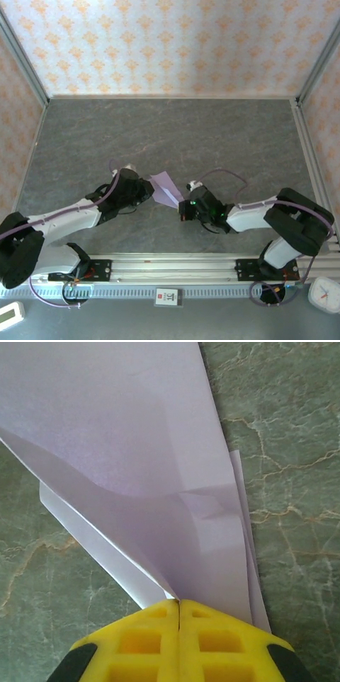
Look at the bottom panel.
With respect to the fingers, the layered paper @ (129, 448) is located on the left.
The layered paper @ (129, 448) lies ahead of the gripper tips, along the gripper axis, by 5.3 cm.
